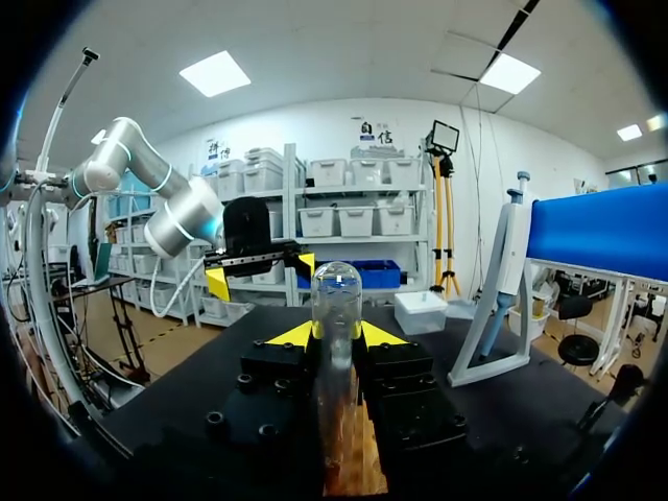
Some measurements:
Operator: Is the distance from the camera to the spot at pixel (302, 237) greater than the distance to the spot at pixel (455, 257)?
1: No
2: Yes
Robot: 1
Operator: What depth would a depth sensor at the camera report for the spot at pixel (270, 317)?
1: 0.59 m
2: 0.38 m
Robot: 1
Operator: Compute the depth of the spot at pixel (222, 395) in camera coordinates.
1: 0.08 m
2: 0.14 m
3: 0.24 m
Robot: 3
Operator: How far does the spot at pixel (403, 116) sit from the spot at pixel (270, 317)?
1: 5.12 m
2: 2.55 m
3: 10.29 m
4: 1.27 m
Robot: 2
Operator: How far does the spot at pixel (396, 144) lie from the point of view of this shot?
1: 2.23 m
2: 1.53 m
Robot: 1
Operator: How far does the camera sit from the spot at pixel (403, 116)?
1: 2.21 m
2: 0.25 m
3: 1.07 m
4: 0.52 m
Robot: 1
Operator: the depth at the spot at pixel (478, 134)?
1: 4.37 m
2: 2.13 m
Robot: 2
